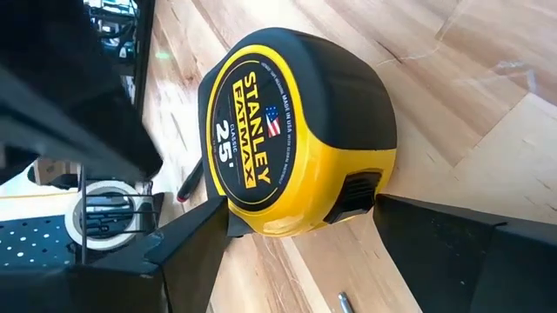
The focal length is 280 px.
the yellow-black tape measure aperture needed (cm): 8
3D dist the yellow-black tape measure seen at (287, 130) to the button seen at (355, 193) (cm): 3
